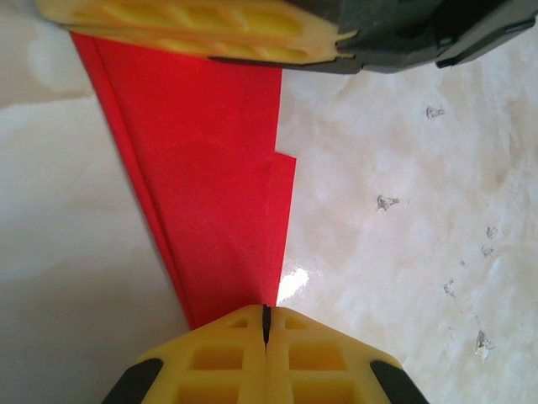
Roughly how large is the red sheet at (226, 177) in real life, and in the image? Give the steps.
Physical size ~ 7.3 cm
Edges: (176, 54), (275, 298)
Size in pixels = sqrt((275 - 176)**2 + (298 - 54)**2) = 263 px
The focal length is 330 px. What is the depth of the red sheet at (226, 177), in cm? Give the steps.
Distance = focal length * physical size / size in pixels = 330 * 7.3 / 263 = 9.2 cm
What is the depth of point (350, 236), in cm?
11.8
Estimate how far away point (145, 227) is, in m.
0.08
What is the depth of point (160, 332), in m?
0.08
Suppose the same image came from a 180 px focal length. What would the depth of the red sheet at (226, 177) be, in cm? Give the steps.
Distance = focal length * physical size / size in pixels = 180 * 7.3 / 263 = 5.0 cm
